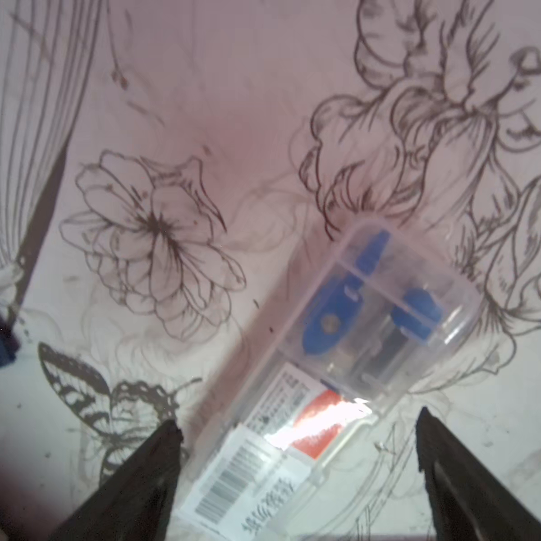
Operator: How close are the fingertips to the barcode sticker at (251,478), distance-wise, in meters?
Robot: Around 0.027 meters.
